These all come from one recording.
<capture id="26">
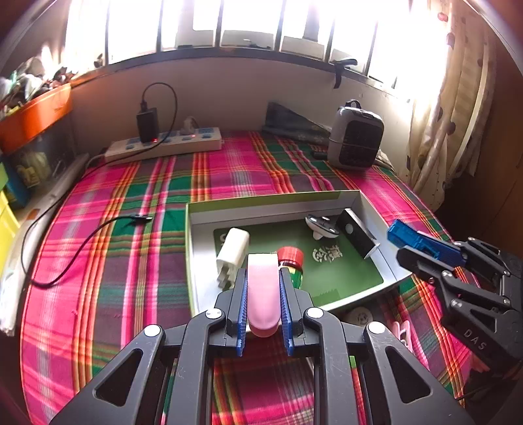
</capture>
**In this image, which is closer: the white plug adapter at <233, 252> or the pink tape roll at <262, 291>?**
pink tape roll

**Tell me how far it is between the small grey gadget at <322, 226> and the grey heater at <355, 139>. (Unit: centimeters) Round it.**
23

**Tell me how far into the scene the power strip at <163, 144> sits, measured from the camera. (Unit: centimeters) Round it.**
35

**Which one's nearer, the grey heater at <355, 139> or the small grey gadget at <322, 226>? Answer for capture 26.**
small grey gadget

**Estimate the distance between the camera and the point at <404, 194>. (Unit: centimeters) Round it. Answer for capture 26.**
38

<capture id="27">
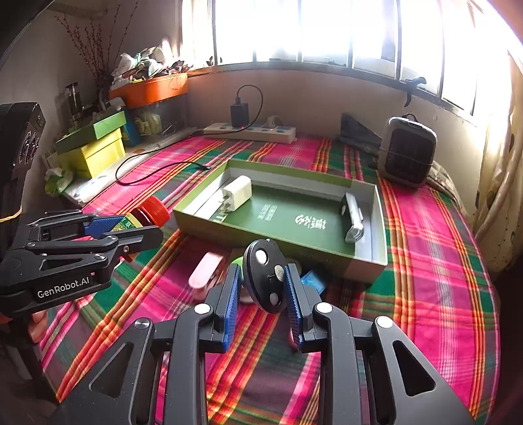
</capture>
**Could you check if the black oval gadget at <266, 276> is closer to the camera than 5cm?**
Nope

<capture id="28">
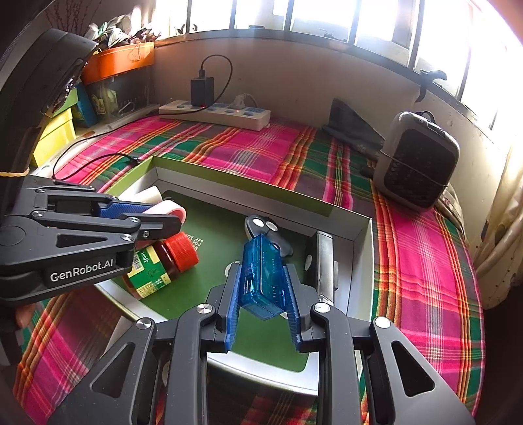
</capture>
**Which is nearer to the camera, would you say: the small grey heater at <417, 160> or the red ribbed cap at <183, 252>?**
red ribbed cap

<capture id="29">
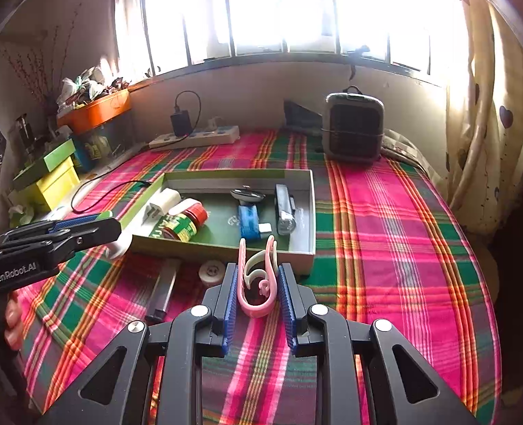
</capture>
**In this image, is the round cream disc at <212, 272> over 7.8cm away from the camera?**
Yep

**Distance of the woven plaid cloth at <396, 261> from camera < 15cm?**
Nope

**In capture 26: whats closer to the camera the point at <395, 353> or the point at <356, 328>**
point at <395, 353>

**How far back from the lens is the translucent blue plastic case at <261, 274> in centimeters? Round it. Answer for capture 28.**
10

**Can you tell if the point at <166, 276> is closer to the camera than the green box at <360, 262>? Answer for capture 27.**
Nope

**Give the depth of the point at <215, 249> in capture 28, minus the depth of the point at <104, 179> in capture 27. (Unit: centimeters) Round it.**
-22

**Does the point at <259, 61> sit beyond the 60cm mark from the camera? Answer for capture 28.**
Nope

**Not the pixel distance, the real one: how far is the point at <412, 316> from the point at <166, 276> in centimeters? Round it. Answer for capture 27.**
27

